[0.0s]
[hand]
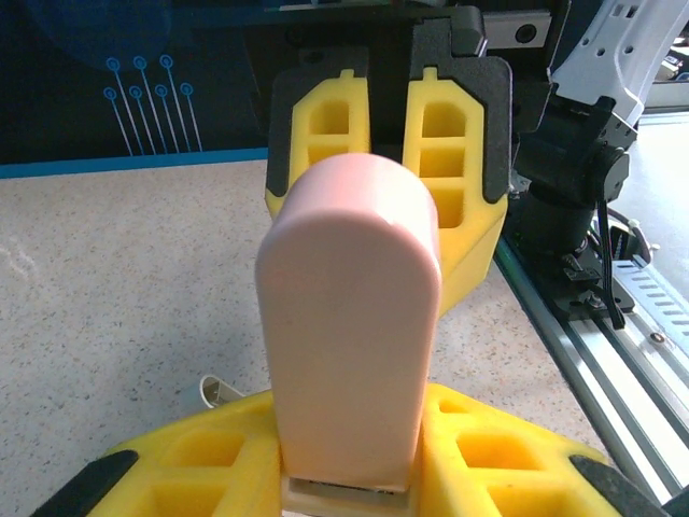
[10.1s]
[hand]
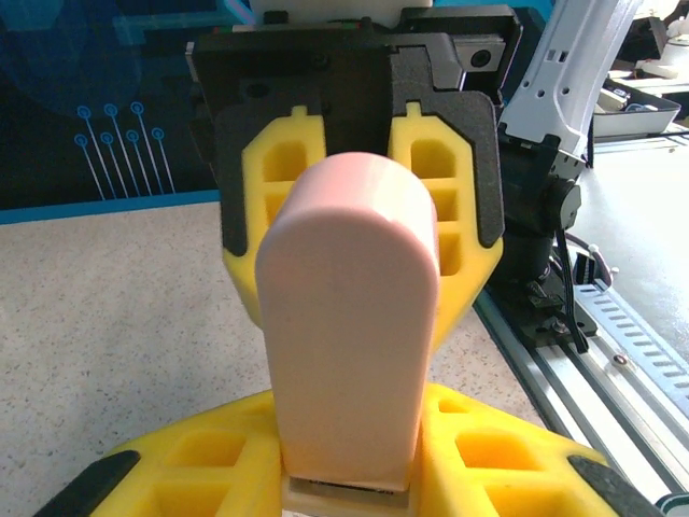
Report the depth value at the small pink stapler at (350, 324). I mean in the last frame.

Somewhere near 4.8 centimeters.

